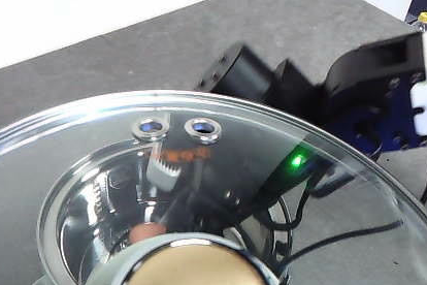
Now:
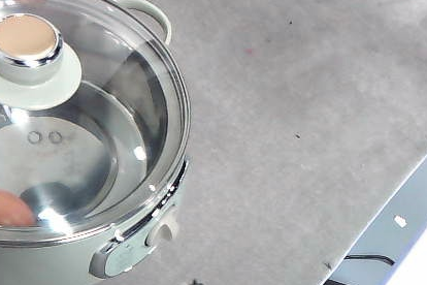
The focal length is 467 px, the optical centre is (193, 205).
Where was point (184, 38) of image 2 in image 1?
hidden
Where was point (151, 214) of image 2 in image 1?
out of view
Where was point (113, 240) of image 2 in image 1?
out of view
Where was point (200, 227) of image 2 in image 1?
out of view
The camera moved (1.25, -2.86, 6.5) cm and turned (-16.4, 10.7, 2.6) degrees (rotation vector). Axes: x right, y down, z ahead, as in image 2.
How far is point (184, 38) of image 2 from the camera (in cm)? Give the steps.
In image 1: hidden, so can't triangulate
Depth ≈ 59.8 cm
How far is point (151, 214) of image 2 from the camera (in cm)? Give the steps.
In image 1: out of view, so can't triangulate
Depth ≈ 35.0 cm
